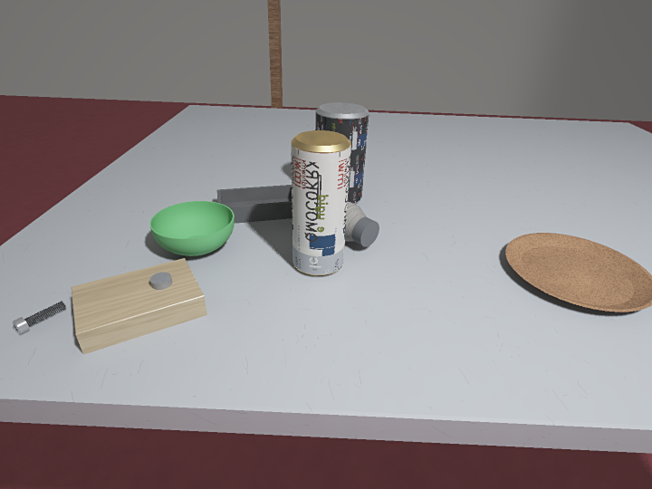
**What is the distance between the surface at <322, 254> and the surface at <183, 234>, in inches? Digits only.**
6.8

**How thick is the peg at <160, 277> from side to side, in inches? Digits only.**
0.7

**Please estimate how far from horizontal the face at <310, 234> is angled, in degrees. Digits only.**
90

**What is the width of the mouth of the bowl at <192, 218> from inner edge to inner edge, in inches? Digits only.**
3.2

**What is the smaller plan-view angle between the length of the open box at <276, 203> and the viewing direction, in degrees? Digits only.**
75

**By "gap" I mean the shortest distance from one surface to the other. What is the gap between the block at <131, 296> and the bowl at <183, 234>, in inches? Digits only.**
0.5

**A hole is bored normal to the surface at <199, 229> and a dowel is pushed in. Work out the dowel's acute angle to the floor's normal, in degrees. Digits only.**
36

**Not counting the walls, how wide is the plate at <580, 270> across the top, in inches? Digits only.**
5.2

